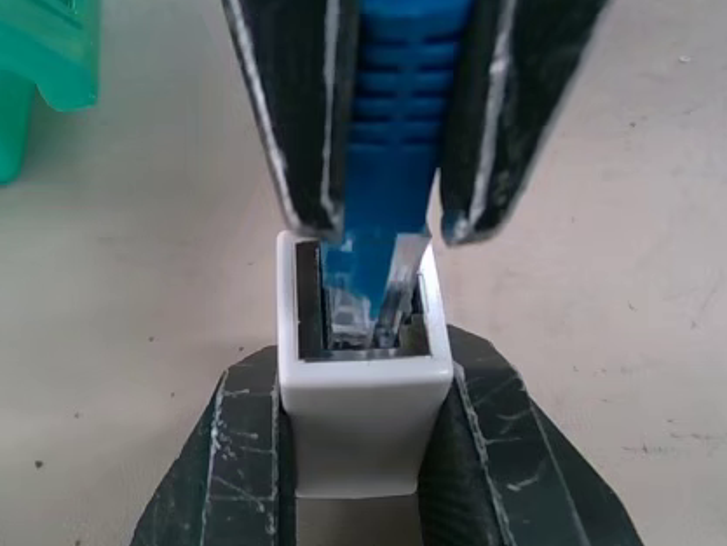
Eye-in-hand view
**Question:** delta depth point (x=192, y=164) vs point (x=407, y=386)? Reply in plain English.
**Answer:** Point (x=192, y=164) sits deeper in the scene than point (x=407, y=386), by 5.5 centimetres.

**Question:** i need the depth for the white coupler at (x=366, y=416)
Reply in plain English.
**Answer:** The distance from the camera to the white coupler at (x=366, y=416) is 7.6 centimetres.

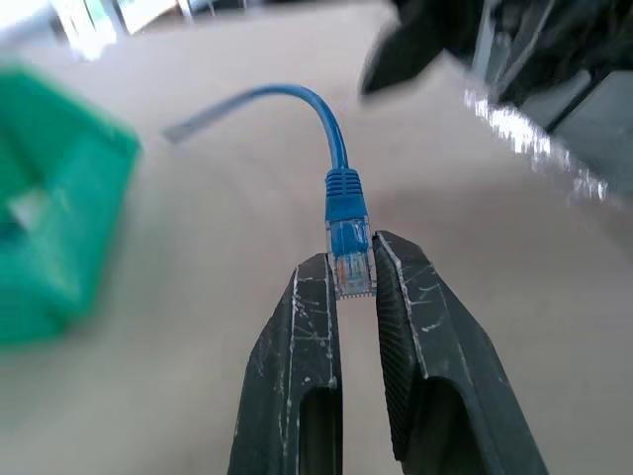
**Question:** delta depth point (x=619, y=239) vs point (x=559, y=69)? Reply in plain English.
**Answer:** Point (x=619, y=239) sits deeper in the scene than point (x=559, y=69), by 4.3 centimetres.

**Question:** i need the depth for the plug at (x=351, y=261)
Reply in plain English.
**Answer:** The distance from the camera to the plug at (x=351, y=261) is 9.4 centimetres.

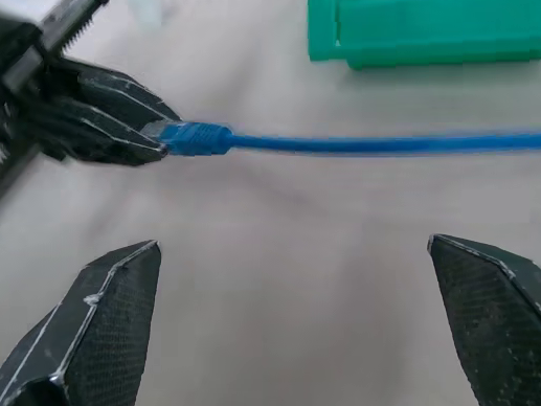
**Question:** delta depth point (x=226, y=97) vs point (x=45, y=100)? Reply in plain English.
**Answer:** Point (x=226, y=97) sits deeper in the scene than point (x=45, y=100), by 7.8 centimetres.

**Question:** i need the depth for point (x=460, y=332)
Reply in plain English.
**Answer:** The distance from the camera to point (x=460, y=332) is 8.8 centimetres.

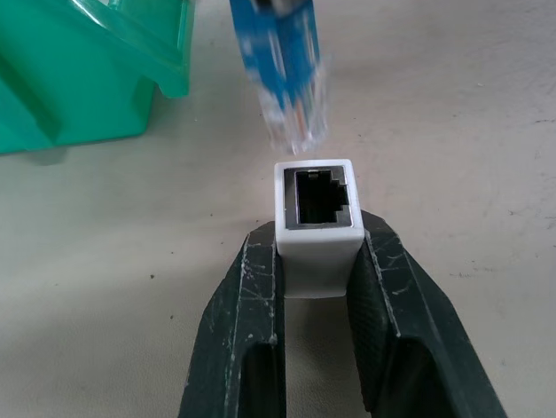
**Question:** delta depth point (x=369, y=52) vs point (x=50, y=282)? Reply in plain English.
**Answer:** Point (x=369, y=52) sits deeper in the scene than point (x=50, y=282), by 4.3 centimetres.

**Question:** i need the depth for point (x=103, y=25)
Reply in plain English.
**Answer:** The distance from the camera to point (x=103, y=25) is 9.0 centimetres.

